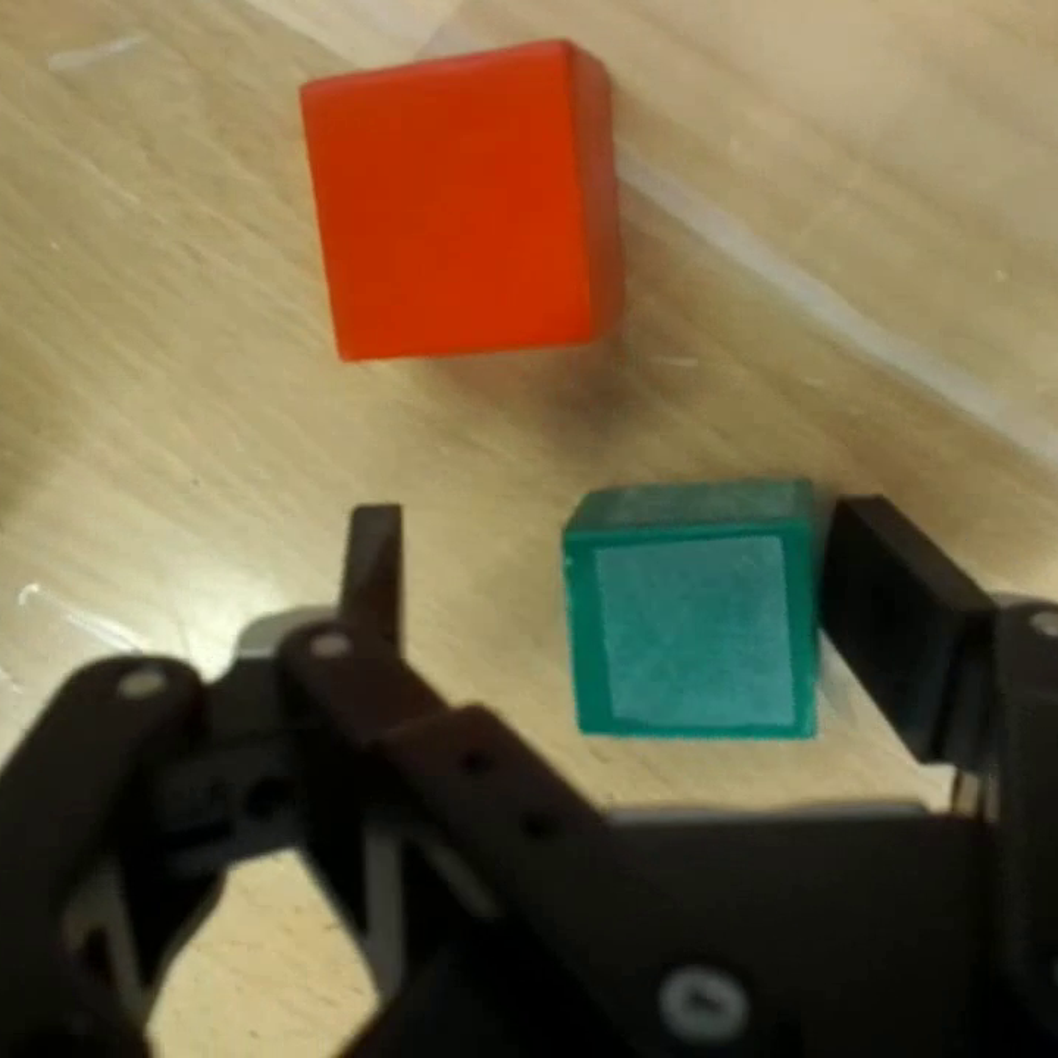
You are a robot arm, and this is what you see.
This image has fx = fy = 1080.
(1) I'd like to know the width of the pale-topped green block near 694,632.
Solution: The pale-topped green block near 694,632: about 3.6 centimetres.
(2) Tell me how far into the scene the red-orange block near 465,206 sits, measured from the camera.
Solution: 15.2 centimetres from the camera.
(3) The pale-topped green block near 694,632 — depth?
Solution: That's 15.7 centimetres.
